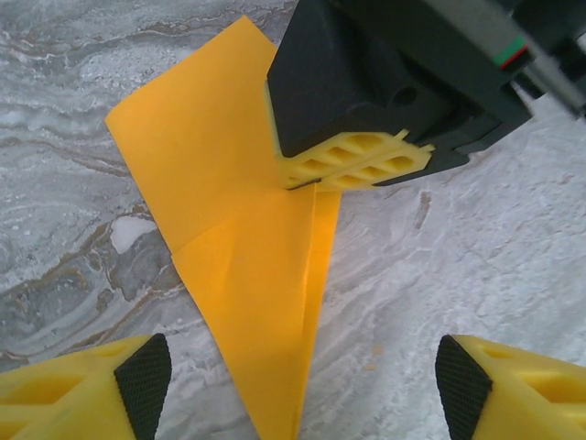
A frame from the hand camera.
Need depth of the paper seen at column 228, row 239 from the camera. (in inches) 6.6 in
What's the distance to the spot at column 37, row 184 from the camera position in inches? 7.2 in
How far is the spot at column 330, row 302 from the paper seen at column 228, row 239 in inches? 2.2 in
